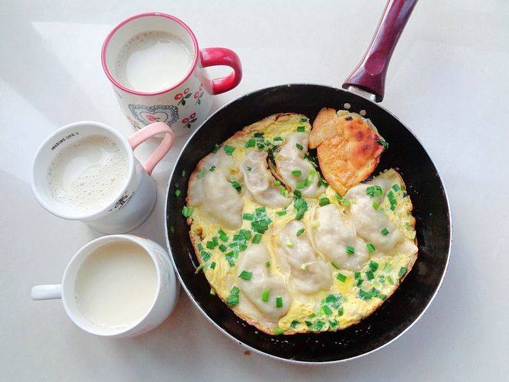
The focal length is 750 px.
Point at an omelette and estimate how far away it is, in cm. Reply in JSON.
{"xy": [296, 231], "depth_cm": 64.5}
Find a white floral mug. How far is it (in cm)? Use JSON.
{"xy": [180, 95], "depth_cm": 60.6}
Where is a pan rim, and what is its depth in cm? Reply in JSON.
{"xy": [271, 355], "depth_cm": 60.6}
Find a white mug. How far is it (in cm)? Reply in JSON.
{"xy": [157, 302], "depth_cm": 58.9}
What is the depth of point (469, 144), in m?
0.69
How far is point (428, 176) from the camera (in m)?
0.64
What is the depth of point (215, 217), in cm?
64.8
